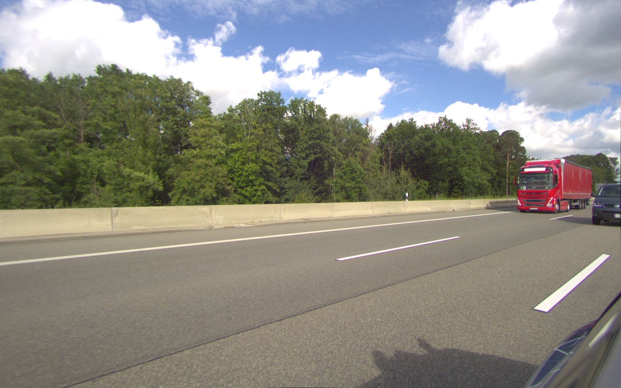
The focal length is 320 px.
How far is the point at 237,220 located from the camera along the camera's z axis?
13.7 metres

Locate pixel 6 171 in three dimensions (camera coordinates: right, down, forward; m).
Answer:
(-26.71, -1.60, 28.66)

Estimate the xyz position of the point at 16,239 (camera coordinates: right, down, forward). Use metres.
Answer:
(-7.95, 1.29, 8.82)

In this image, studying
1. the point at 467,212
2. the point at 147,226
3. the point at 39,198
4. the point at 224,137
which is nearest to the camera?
the point at 147,226

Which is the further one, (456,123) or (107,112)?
(456,123)

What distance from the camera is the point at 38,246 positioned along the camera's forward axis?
324 inches

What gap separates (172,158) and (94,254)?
4692cm

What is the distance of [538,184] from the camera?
951 inches

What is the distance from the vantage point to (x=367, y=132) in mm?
74146

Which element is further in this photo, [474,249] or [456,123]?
[456,123]

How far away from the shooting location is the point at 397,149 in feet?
248

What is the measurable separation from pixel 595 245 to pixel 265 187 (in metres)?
41.6

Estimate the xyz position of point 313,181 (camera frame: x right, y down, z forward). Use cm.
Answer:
(163, -174, 6826)

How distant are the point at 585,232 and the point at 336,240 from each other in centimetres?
992

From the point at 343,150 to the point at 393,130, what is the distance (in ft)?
51.3

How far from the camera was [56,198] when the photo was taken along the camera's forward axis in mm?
33218

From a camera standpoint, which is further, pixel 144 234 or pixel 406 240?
pixel 144 234

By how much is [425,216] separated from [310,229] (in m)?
9.84

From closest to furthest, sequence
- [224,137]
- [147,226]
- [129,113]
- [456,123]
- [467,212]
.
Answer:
1. [147,226]
2. [467,212]
3. [129,113]
4. [224,137]
5. [456,123]

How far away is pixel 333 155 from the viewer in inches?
2523

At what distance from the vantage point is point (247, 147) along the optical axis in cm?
4840

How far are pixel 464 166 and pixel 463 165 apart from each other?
10.9 feet

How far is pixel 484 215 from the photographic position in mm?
20644
